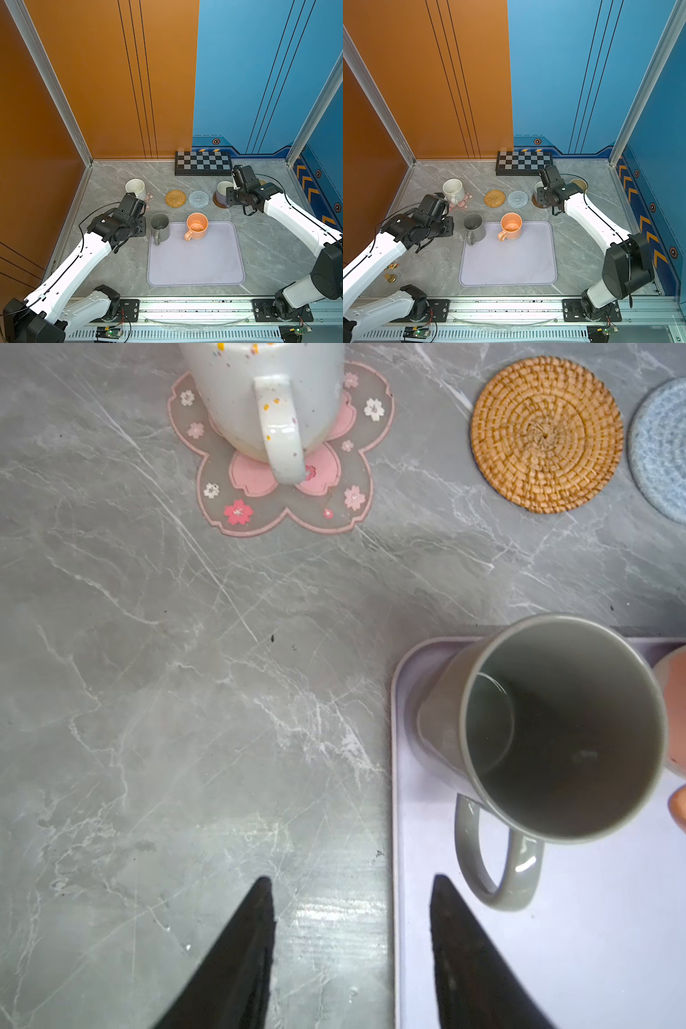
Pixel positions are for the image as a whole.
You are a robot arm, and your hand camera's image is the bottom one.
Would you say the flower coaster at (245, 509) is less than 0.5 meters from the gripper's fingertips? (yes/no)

Yes.

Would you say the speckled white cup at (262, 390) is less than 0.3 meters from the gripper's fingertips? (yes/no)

Yes.

